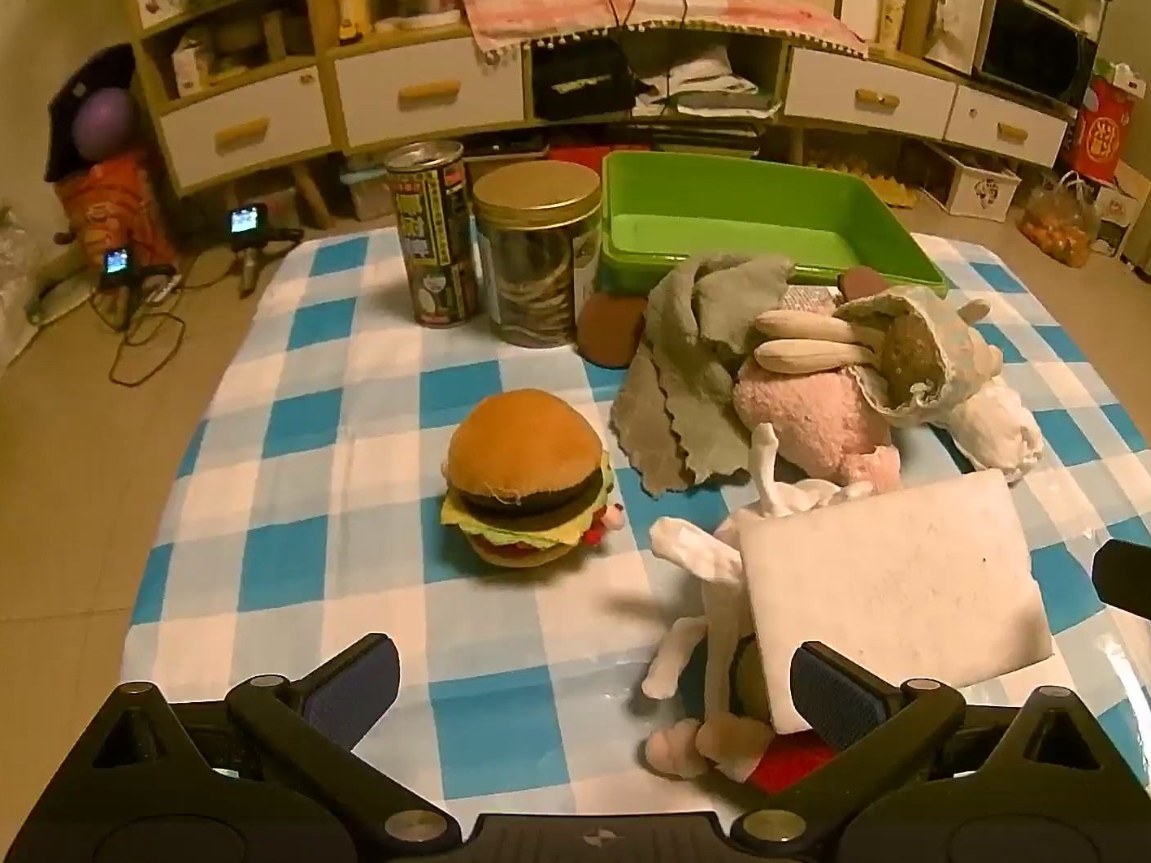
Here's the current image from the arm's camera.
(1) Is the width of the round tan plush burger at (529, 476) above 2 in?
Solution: yes
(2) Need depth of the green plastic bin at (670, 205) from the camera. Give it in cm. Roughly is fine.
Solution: The depth is 51 cm.
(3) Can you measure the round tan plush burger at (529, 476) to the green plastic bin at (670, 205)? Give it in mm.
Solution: It's about 384 mm.
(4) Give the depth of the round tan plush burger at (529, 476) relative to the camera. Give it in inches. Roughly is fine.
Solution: It's about 10 in away.
